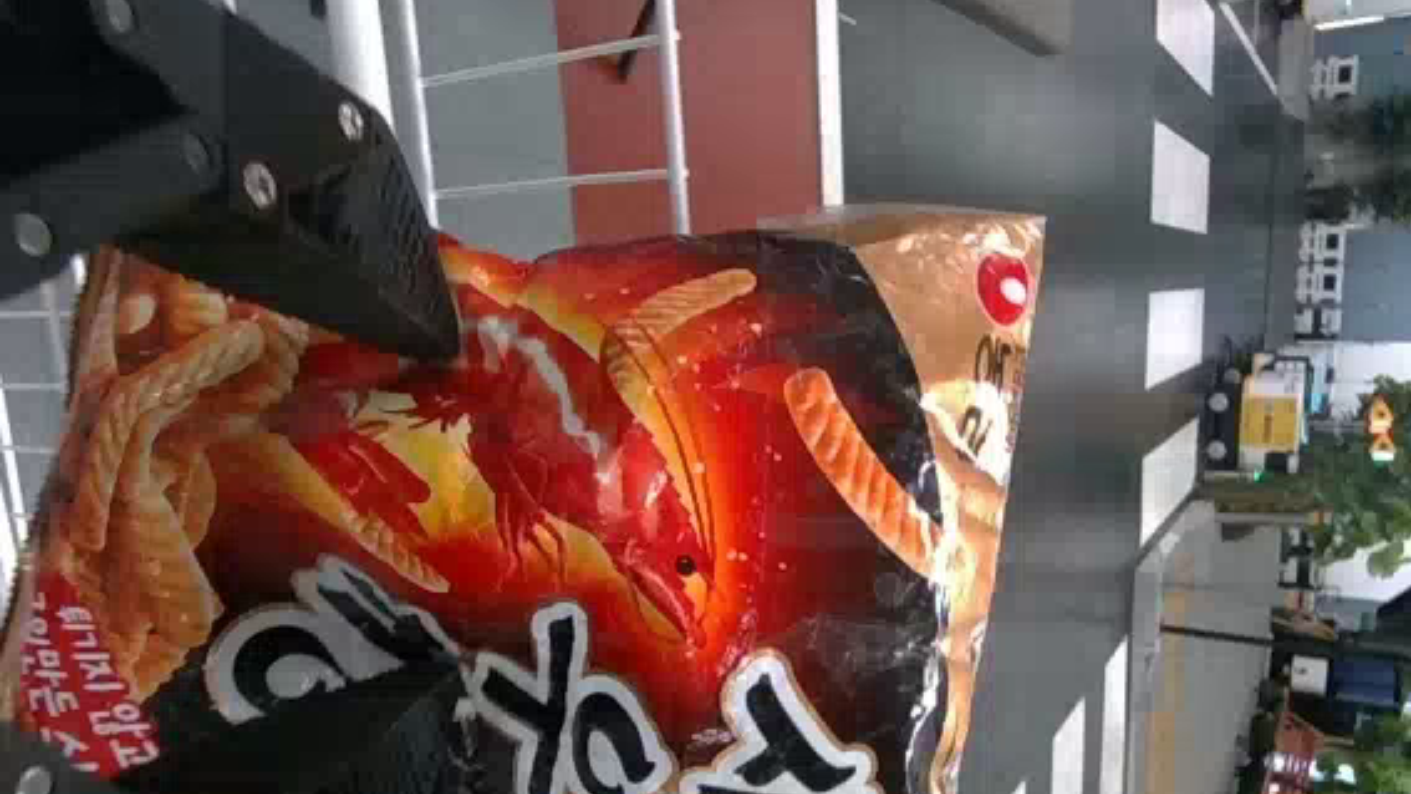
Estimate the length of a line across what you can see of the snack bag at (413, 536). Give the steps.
True size ≈ 16.3 cm
Endpoints: (55, 477), (980, 632)
Size in pixels = √((980 - 55)² + (632 - 477)²) = 938 px
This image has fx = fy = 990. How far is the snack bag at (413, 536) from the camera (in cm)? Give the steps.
Depth = focal length · true size / size in pixels = 990 · 16.3 / 938 = 17.2 cm
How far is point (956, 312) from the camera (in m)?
0.178
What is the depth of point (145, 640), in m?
0.170
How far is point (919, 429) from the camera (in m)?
0.172
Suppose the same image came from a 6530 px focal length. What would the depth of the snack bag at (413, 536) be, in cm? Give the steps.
Depth = focal length · true size / size in pixels = 6530 · 16.3 / 938 = 113.5 cm
